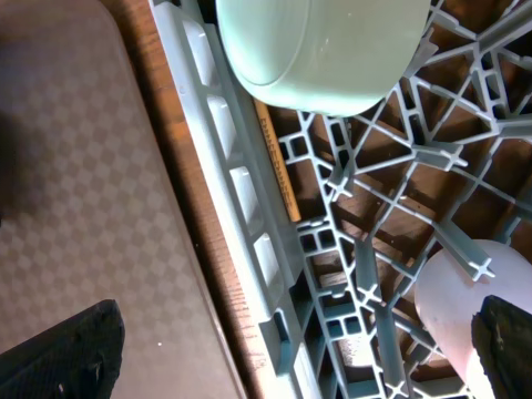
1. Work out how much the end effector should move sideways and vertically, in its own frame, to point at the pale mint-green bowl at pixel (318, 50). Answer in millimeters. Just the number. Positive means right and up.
[+10, +65]
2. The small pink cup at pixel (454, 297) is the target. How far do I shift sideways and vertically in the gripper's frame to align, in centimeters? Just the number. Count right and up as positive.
[+8.5, -5.5]
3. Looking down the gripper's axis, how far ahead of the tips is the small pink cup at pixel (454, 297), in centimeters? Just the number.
7.9
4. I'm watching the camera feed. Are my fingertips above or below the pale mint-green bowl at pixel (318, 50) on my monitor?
below
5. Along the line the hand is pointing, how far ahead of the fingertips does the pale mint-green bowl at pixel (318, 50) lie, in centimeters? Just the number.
8.6
